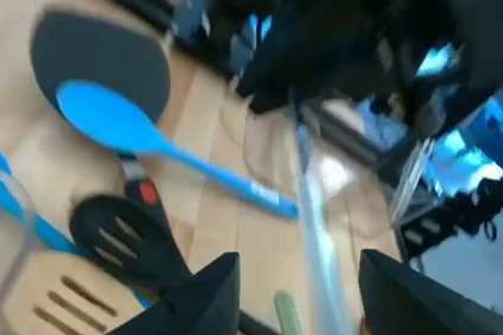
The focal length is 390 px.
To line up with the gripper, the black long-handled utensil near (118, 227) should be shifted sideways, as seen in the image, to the right.
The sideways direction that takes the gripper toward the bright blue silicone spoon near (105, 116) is left.
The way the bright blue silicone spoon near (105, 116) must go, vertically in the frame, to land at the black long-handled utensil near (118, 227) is down.
